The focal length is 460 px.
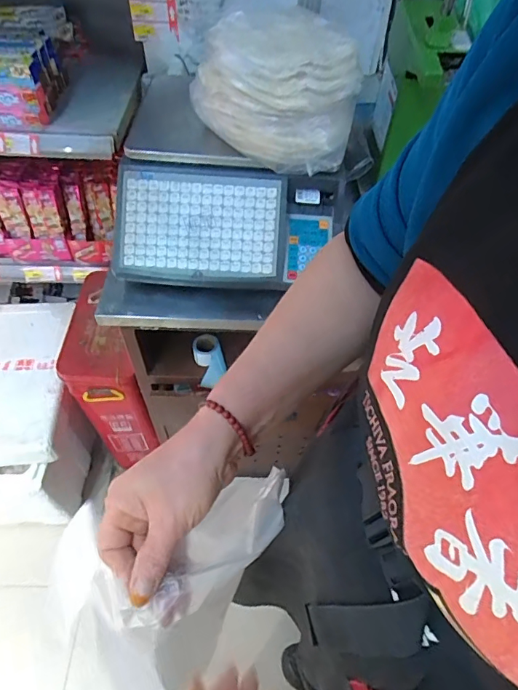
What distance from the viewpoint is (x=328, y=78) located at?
2.063 ft

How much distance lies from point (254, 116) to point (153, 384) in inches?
20.54

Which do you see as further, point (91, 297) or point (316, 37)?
point (91, 297)

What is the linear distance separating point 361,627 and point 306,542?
0.086 metres

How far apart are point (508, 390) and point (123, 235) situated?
629 millimetres

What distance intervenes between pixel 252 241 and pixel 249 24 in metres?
0.293

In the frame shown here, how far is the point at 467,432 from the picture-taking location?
195mm

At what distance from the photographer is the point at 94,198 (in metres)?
1.085

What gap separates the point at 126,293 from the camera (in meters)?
0.734

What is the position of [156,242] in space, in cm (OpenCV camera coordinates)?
(-15.4, -15.5, 69.9)

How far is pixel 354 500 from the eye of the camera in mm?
313

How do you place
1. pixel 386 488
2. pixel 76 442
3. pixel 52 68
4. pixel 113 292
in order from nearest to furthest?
pixel 386 488 < pixel 113 292 < pixel 52 68 < pixel 76 442

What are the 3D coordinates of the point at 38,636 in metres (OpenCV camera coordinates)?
(-0.573, 0.756, 1.232)

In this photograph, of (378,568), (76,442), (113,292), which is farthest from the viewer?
(76,442)

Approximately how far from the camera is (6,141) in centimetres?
86.7

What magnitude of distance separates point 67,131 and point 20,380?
21.73 inches

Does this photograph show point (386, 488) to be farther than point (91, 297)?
No

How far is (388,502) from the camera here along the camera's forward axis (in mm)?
227

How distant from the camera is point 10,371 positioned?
3.556ft

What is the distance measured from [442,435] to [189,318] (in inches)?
22.28

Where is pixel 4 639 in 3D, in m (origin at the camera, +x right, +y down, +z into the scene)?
(-0.643, 0.745, 1.204)

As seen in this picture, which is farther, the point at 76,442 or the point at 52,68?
the point at 76,442

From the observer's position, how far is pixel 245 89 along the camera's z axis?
0.616 metres
